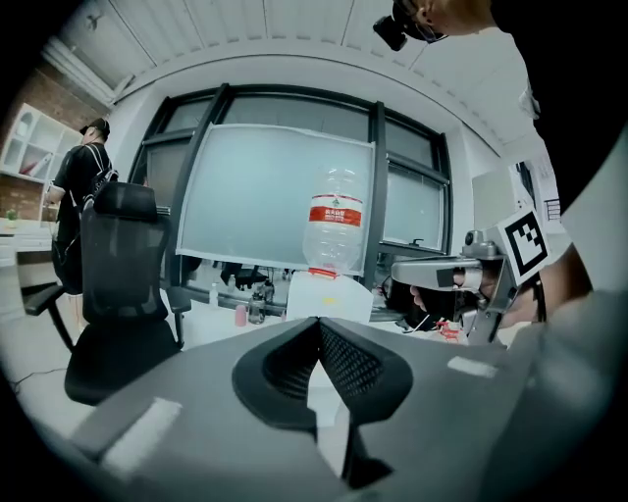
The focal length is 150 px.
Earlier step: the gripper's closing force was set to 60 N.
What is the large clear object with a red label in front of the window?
A large water bottle.

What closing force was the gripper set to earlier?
60 N.

I'd like the distance from the camera to the dispenser at (329, 295).
465 millimetres

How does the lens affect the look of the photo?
Fisheye distortion with dark corners.

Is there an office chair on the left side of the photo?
Yes, there is.

Determine the distance from the spot at pixel (191, 261) to the dispenser at (329, 295).
1275 millimetres

